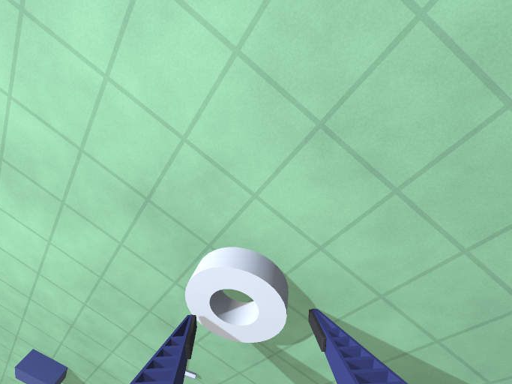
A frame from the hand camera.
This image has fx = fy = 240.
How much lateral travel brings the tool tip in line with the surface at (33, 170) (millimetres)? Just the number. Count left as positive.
148
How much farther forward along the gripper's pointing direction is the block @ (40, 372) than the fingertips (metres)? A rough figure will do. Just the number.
0.10
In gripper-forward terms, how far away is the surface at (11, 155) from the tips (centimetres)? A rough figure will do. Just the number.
3
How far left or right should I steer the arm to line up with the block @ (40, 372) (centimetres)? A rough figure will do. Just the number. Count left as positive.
24
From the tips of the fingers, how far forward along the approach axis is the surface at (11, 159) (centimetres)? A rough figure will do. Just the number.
3
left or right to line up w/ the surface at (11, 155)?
left
